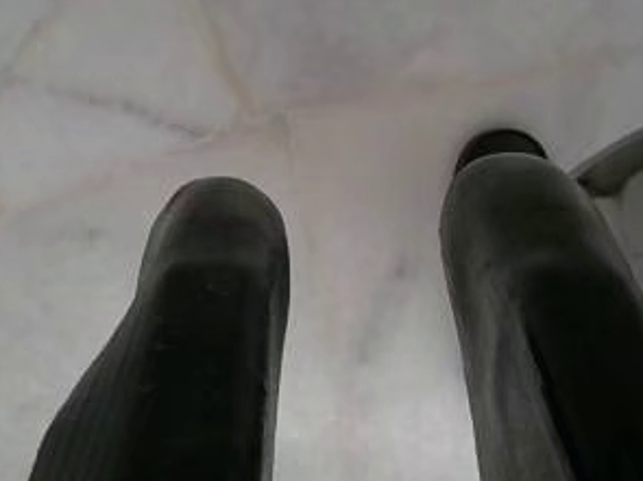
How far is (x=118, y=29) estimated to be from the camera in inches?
23.91

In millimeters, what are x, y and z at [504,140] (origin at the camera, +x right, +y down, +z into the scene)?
(125, -70, 600)

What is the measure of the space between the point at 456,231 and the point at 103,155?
1.831 ft

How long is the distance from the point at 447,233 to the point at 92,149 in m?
0.556

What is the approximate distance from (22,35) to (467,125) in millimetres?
322

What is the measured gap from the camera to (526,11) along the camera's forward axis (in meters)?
0.593

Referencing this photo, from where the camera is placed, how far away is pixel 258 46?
0.604 m

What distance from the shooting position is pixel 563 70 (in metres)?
0.598

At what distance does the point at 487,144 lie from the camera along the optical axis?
60.1cm

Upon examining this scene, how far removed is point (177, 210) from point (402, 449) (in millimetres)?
585

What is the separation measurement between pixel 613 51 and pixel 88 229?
392 millimetres

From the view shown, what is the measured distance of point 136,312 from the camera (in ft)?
0.243

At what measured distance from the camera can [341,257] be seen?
0.627 m

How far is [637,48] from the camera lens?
0.595 m

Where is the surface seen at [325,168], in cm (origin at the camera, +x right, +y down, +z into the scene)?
(0.2, -5.2, 61.7)

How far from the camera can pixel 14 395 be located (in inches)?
25.90

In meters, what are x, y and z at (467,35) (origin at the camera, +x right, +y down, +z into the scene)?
(0.100, -0.142, 0.597)
